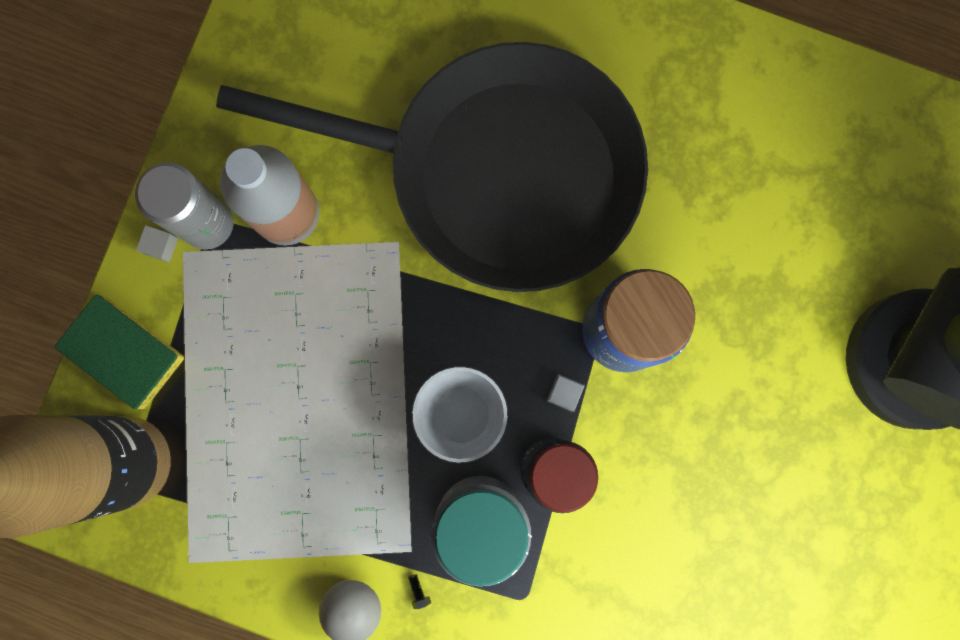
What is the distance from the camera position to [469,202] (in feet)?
3.176

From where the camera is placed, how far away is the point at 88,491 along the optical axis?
749 mm

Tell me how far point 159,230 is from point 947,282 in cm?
71.1

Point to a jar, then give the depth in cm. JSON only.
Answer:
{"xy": [559, 475], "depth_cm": 80.9}

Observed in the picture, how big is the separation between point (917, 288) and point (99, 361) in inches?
30.95

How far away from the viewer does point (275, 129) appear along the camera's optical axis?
978mm

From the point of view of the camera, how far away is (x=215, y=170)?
3.195 feet

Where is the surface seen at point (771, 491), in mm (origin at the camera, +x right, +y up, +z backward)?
(278, -164, -946)

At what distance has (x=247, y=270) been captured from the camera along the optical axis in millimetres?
964

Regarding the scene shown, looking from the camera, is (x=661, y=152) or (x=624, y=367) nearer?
(x=624, y=367)

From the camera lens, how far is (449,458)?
0.872 m

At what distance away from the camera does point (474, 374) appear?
2.902ft

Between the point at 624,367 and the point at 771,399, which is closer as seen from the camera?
the point at 624,367

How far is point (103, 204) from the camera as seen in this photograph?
1.624 m

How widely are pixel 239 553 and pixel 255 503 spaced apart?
4.9 cm

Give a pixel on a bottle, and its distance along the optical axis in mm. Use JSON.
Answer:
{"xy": [269, 194], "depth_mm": 825}

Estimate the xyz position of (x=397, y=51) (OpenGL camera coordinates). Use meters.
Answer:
(-0.082, 0.267, -0.987)

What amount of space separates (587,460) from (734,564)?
23.2 cm

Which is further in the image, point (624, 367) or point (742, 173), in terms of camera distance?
point (742, 173)
